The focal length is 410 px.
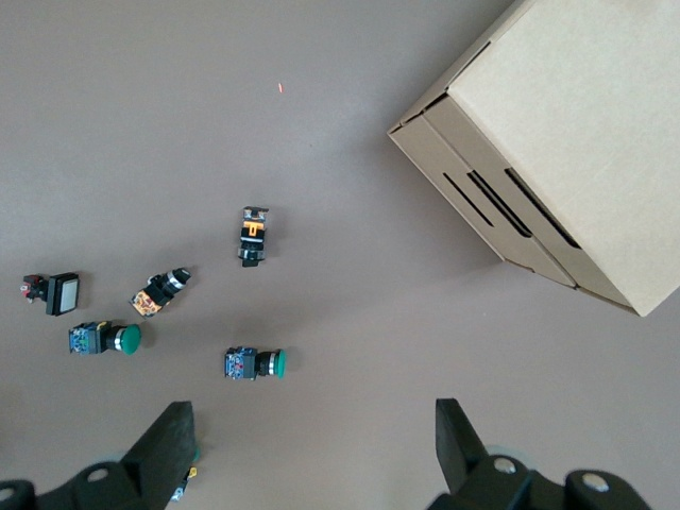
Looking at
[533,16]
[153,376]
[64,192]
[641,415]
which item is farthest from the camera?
[641,415]

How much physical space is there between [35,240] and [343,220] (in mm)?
401

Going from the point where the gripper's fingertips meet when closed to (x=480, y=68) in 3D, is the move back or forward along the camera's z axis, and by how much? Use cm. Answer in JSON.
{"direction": "forward", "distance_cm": 12.4}

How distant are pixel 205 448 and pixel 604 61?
0.65 metres

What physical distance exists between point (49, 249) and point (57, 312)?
8.5 centimetres

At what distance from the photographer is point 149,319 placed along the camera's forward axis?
0.56 meters

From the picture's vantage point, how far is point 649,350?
0.62 metres

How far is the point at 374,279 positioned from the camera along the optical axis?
56.9 cm

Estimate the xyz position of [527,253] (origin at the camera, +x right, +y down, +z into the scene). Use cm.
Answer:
(20.4, -0.4, 45.2)

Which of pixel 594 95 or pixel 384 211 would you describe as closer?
pixel 594 95

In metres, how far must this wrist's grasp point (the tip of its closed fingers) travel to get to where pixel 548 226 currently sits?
0.27

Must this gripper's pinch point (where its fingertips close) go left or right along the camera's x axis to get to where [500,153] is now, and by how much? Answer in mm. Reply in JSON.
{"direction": "right", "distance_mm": 128}

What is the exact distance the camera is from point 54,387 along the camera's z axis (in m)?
0.56

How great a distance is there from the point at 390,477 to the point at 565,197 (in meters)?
0.51

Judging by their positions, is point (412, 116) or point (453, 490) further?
point (412, 116)

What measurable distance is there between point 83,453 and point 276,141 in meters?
0.52

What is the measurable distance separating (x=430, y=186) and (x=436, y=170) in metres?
0.06

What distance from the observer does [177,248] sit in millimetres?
543

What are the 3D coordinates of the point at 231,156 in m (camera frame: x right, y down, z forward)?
(-0.143, -0.128, 0.527)

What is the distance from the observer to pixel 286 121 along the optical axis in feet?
1.72

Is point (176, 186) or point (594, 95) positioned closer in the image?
point (594, 95)

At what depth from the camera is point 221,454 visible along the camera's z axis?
598 millimetres

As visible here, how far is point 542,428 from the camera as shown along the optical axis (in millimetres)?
628

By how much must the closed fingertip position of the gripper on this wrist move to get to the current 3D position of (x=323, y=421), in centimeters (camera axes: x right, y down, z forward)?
(-1.7, 18.1, 43.6)

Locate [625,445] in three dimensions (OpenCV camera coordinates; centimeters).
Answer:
(44.6, 29.9, 64.3)

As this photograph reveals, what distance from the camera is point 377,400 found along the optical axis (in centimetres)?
60.0

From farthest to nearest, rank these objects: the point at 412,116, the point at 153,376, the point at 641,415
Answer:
1. the point at 641,415
2. the point at 153,376
3. the point at 412,116
